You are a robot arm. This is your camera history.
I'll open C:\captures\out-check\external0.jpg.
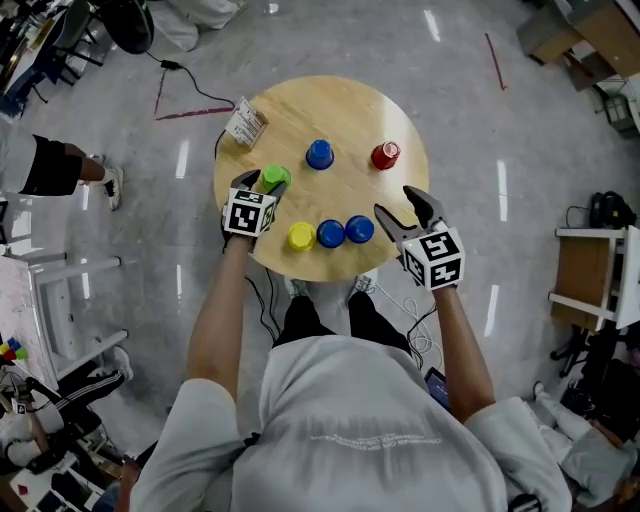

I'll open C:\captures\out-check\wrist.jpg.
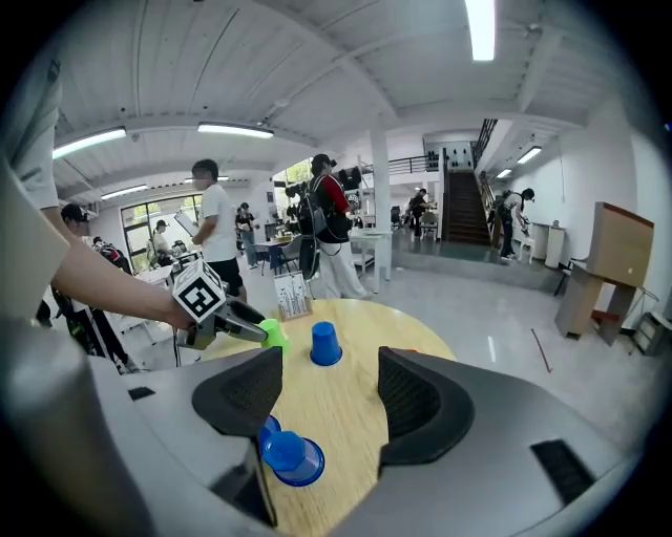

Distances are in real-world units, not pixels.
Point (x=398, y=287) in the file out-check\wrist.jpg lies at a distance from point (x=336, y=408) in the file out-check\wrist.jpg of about 6.9 feet.
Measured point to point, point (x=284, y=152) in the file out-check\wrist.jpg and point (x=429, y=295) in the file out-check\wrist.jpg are 13.9 feet apart.
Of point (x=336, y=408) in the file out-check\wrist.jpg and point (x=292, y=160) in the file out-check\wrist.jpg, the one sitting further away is point (x=292, y=160) in the file out-check\wrist.jpg.
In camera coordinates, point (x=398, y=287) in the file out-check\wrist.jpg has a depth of 7.0 feet.
